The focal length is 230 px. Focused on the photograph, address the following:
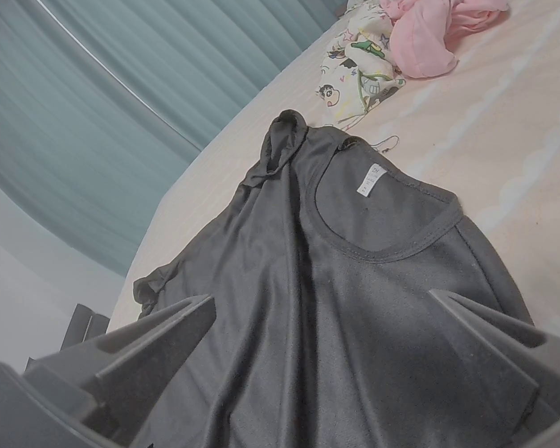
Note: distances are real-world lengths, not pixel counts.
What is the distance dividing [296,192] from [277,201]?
0.032 m

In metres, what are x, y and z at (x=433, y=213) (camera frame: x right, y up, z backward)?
(0.107, 0.004, -0.141)

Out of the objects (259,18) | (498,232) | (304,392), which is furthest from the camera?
(259,18)

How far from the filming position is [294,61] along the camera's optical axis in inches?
37.52

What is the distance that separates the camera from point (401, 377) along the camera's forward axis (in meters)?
0.109

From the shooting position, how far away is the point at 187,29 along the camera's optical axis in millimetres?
1075

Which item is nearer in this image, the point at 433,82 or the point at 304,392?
the point at 304,392

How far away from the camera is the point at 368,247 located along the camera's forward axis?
17.1cm

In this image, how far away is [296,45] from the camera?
1.231 metres

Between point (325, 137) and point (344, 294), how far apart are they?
0.205m

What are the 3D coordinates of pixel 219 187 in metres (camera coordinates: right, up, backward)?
(-0.149, 0.085, -0.557)

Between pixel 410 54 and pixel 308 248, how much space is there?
10.06 inches

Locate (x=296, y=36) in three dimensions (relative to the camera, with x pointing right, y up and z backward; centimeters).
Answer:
(7.5, 120.5, -119.3)

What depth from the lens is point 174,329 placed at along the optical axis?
0.075 m

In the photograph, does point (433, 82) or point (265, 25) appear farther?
point (265, 25)

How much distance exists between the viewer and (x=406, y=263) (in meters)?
0.141

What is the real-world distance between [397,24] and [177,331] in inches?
13.91

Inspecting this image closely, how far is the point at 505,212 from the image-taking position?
10.3 cm

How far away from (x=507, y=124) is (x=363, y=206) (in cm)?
14.3

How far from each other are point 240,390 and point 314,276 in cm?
12.3

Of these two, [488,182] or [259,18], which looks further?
[259,18]

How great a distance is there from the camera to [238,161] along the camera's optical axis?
569 millimetres

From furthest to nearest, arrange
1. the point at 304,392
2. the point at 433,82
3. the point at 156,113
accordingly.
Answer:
the point at 156,113 → the point at 433,82 → the point at 304,392
